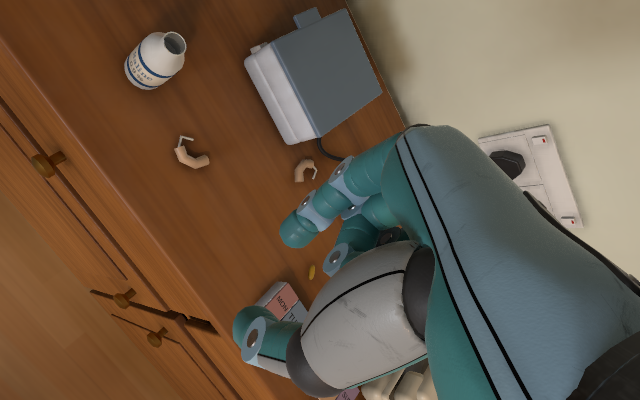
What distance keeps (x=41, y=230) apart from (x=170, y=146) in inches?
23.48

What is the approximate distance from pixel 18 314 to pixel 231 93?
0.925 meters

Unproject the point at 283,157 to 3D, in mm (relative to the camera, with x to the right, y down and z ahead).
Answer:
(-47, -55, 555)

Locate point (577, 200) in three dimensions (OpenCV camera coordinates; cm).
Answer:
(38.5, 0.1, 64.0)

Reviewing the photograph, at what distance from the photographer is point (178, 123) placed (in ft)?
1.529

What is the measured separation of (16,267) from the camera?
1054 millimetres

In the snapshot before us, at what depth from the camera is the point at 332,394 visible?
0.123m

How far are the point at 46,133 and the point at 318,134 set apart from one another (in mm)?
302

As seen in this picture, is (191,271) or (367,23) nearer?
(191,271)

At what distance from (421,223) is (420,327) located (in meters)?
0.025

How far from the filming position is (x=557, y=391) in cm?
6.5

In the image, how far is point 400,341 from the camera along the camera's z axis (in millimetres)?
98

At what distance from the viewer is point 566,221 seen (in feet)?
2.150

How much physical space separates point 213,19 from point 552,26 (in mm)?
413

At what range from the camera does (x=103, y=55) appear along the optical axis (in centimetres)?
42.1

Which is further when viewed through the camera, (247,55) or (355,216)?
(247,55)

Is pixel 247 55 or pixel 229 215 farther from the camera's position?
pixel 247 55

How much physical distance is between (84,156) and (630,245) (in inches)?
28.62

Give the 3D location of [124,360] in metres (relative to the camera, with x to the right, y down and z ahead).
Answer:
(-0.547, 0.449, 1.197)

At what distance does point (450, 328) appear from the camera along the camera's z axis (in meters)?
0.081

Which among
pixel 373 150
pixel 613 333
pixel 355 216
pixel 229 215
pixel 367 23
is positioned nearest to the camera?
pixel 613 333

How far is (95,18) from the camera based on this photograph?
16.50 inches

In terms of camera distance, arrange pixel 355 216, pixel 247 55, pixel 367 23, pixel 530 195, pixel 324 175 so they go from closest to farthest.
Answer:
pixel 530 195 → pixel 355 216 → pixel 247 55 → pixel 324 175 → pixel 367 23
